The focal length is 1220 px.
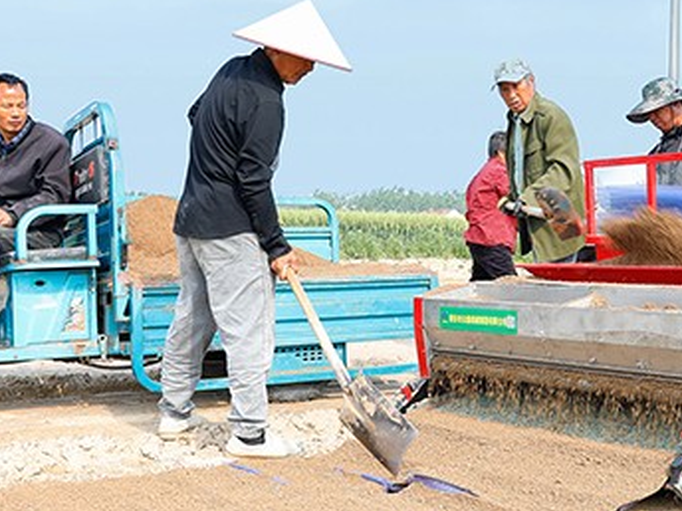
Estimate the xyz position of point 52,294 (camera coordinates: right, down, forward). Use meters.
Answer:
(-1.51, 0.20, 6.47)

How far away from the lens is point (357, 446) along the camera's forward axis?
5.45 meters

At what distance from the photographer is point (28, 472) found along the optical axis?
17.0 ft

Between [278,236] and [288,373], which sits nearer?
[278,236]

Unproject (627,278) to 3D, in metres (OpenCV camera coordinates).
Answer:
(1.33, 0.11, 5.64)

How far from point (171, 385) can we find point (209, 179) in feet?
3.40

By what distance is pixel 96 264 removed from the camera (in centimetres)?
651

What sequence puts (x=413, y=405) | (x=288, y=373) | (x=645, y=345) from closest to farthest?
(x=645, y=345) < (x=413, y=405) < (x=288, y=373)

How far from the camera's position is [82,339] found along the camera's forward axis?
6.53 m

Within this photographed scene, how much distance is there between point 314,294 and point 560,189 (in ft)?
4.86

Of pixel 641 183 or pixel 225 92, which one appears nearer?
pixel 225 92

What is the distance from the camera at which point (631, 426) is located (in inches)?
192

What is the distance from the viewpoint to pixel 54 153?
6786 mm

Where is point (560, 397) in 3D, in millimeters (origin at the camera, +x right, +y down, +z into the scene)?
(928, 599, 5171)

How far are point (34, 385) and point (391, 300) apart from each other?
7.90 feet

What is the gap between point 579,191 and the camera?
22.1 ft

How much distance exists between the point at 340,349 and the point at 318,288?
1.81 ft

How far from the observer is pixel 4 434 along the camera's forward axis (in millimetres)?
6052

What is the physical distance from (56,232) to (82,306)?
0.49 meters

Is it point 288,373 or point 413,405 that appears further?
point 288,373

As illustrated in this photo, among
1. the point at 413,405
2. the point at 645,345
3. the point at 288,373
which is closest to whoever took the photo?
the point at 645,345

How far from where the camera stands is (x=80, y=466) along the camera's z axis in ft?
17.3

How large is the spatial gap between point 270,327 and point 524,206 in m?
1.83
